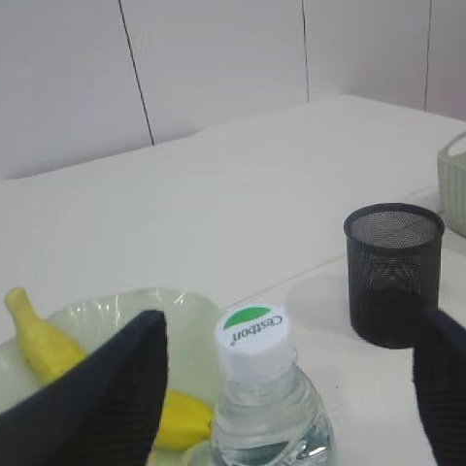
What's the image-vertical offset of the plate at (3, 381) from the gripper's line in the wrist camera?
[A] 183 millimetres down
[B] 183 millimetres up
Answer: A
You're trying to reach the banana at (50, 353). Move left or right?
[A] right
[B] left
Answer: B
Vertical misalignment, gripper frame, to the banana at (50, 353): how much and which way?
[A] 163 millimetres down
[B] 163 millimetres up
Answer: A
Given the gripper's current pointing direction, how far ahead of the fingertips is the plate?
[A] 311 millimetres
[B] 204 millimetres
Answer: B
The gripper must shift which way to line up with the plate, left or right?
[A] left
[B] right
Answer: A
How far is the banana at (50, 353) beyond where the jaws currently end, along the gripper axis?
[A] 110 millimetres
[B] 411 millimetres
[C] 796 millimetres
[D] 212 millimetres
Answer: D
